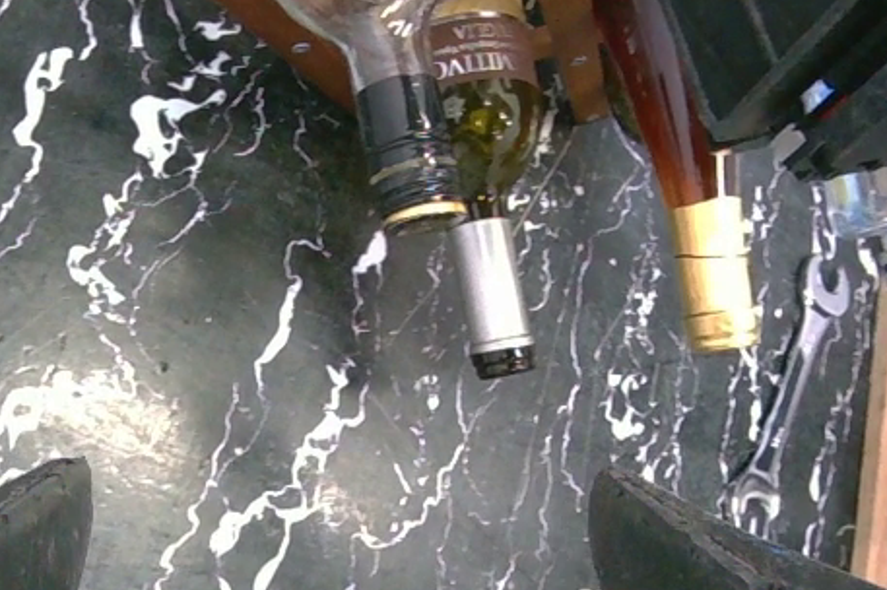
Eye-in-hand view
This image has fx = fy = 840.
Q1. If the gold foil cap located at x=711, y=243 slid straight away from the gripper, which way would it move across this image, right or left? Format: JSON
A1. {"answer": "right"}

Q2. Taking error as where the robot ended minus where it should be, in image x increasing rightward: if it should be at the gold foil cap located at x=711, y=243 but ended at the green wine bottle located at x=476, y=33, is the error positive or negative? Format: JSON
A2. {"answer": "negative"}

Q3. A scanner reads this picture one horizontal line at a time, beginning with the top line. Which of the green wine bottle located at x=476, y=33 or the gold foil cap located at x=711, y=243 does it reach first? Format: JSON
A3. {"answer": "the green wine bottle"}

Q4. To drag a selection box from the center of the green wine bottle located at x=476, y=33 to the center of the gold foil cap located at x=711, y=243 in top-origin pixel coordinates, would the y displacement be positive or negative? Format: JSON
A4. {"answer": "positive"}

